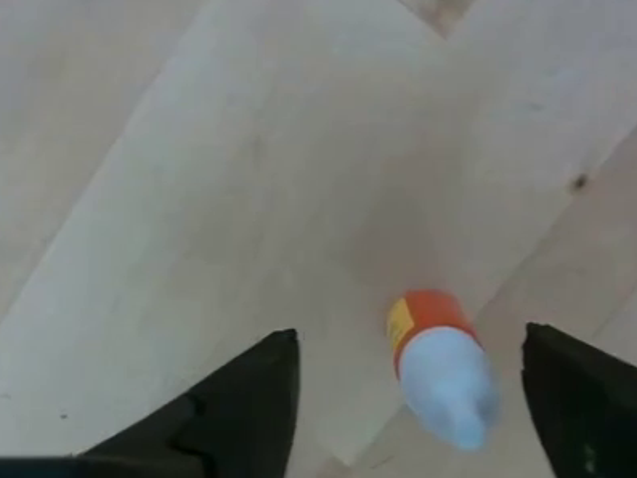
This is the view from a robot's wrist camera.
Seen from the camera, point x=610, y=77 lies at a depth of 0.111m.
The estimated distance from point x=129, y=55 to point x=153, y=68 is 0.006m.
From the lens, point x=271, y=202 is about 0.122m away.
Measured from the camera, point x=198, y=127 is 0.119m away.
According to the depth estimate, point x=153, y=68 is 0.117m from the camera.
